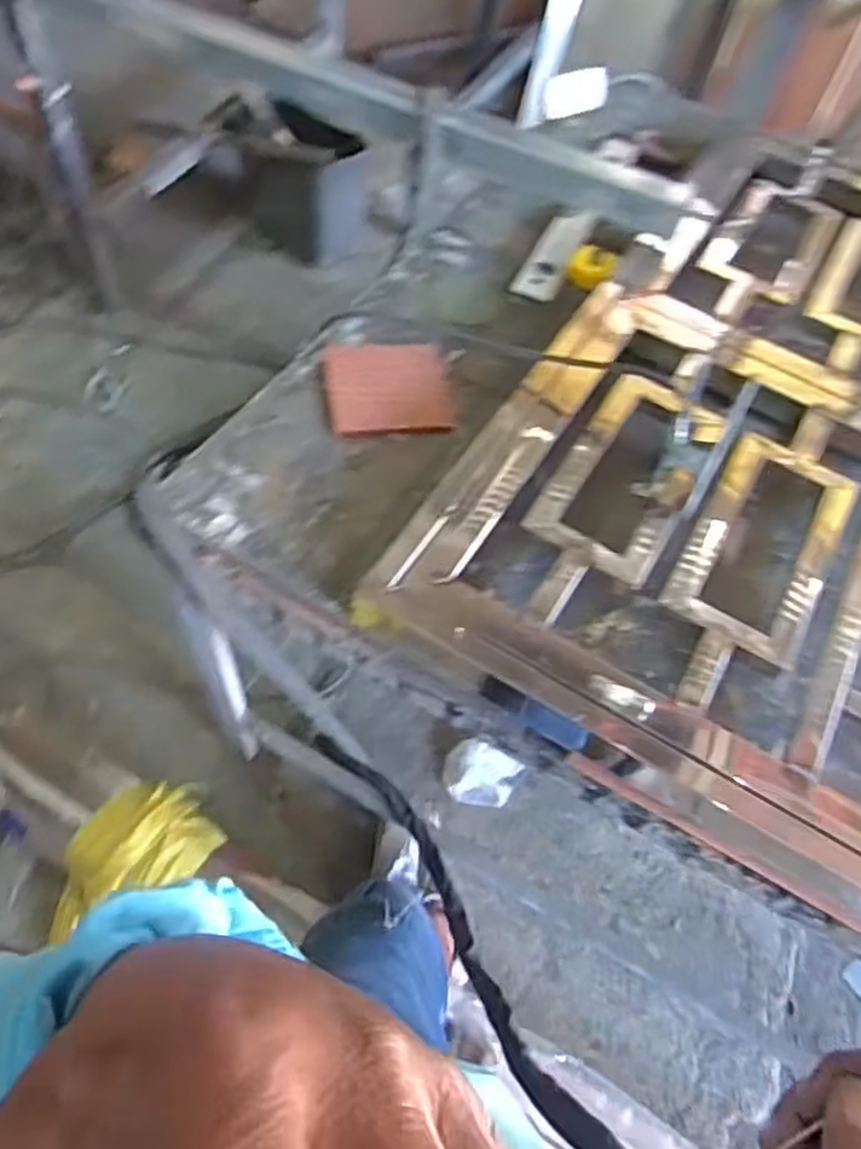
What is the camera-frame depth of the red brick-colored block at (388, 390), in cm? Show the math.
Edges: (323, 390), (454, 390)
True size parallel to the image plane ≈ 15.7 cm
Size in pixels = 454 − 323 = 131 px
Focal length ≈ 770 px
Depth = focal length × true size ÷ size in pixels = 770 × 15.7 ÷ 131 = 92.3 cm
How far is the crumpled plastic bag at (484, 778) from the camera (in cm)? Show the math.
Edges: (446, 756), (512, 794)
True size parallel to the image plane ≈ 13.8 cm
Size in pixels = √((512 − 446)² + (794 − 756)²) = 76 px
Depth = focal length × true size ÷ size in pixels = 770 × 13.8 ÷ 76 = 139.8 cm
